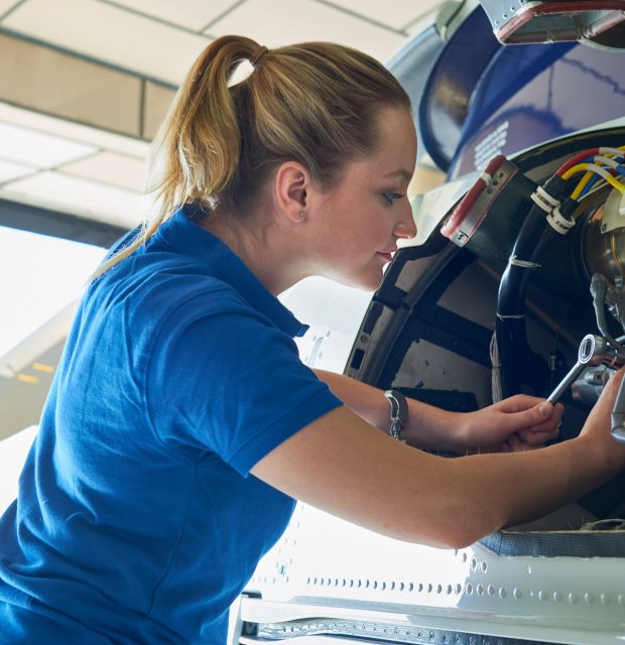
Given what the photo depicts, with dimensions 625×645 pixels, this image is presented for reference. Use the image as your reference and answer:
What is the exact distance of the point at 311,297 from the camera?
1841mm

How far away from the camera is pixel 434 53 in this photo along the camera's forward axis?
2221 mm

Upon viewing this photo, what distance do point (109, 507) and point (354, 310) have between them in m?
0.76

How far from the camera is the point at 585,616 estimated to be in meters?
0.95

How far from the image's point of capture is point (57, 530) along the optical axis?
39.0 inches

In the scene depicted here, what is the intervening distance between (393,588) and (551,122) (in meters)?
0.85

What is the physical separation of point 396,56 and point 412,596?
4.87 feet

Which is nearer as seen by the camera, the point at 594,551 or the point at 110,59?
the point at 594,551

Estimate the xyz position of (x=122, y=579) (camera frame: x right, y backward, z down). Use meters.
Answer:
(-0.19, -0.97, 0.25)

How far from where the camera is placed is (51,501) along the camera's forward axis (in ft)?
3.34

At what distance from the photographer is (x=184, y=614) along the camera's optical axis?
40.3 inches

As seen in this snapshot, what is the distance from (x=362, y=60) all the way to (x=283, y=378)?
0.45 m

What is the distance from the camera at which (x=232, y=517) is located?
1014 millimetres

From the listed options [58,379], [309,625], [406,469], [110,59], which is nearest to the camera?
[406,469]

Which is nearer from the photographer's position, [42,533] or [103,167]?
[42,533]

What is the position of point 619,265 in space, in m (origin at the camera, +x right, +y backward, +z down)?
(0.41, -1.31, -0.08)

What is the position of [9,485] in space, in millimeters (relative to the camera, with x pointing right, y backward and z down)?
(-528, -1714, 284)

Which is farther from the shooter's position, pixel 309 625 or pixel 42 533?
pixel 309 625

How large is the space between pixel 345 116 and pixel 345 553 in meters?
0.65

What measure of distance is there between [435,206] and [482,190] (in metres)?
0.21

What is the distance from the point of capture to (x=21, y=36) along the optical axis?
4828 mm

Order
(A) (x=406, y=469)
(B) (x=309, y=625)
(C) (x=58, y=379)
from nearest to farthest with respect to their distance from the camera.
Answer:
(A) (x=406, y=469) < (C) (x=58, y=379) < (B) (x=309, y=625)

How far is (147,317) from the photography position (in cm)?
89
